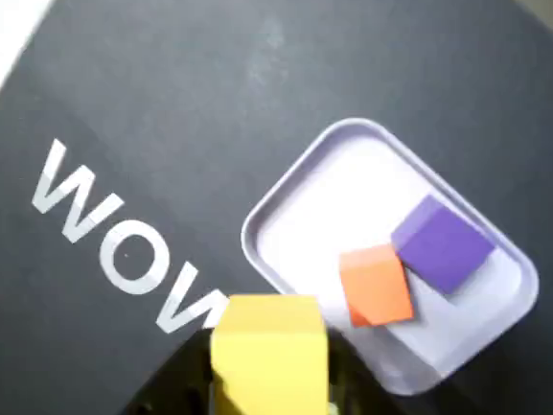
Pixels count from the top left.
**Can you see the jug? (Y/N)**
N

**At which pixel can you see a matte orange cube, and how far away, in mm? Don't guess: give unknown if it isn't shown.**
(376,284), 139 mm

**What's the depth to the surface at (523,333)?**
156 mm

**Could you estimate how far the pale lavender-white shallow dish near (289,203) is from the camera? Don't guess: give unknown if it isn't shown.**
165 mm

